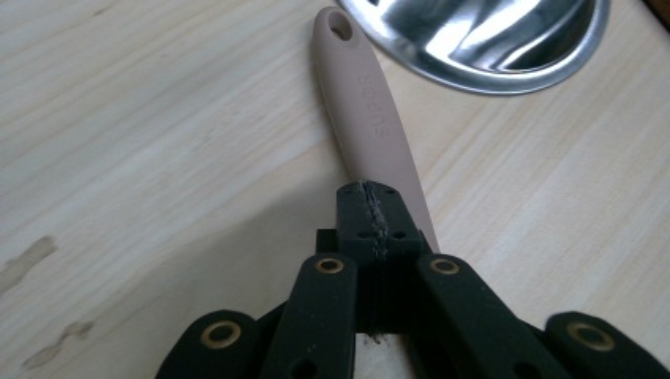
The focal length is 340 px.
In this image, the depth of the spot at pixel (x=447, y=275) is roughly 6.9 cm.
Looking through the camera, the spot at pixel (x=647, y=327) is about 13.7 cm away.
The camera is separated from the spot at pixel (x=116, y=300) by 10.3 cm.
